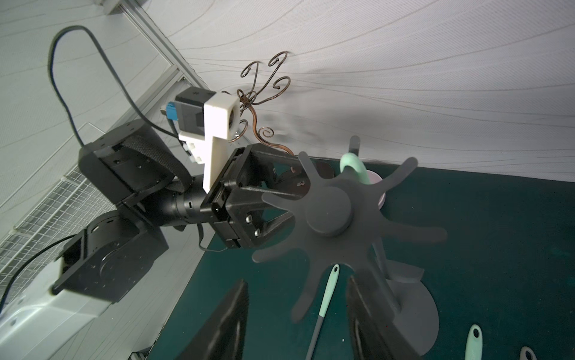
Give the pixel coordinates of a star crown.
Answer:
[329, 211]

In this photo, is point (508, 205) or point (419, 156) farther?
point (419, 156)

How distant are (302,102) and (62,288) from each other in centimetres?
51.5

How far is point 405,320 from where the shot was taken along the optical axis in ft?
1.25

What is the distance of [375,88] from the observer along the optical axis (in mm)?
433

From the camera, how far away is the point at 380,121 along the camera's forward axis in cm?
49.5

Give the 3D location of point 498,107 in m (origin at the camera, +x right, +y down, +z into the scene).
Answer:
(0.360, -0.112, 0.353)

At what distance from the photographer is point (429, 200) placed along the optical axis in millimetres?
481

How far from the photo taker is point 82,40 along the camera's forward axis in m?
0.46

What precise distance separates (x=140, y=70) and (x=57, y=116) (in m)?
0.21

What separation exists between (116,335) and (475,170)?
3.414ft

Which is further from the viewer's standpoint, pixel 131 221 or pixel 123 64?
pixel 123 64

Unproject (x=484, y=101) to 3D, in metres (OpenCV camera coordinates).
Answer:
(0.340, -0.123, 0.357)

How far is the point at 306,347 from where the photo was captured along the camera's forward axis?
1.402 ft

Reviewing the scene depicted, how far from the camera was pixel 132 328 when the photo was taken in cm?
60.8

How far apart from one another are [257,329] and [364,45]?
62.4 cm

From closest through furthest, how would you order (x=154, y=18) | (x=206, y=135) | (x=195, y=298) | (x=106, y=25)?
1. (x=206, y=135)
2. (x=106, y=25)
3. (x=154, y=18)
4. (x=195, y=298)

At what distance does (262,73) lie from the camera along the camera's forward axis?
517 millimetres
